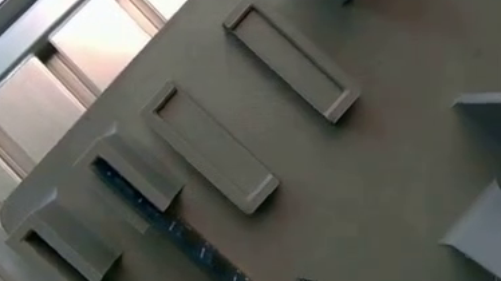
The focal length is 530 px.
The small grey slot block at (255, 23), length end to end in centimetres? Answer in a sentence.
I'd guess 5.7 centimetres.
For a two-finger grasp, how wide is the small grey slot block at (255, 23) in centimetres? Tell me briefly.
About 1.8 centimetres, judging by the image.
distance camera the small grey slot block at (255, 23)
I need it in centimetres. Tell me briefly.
About 20.3 centimetres from the camera.
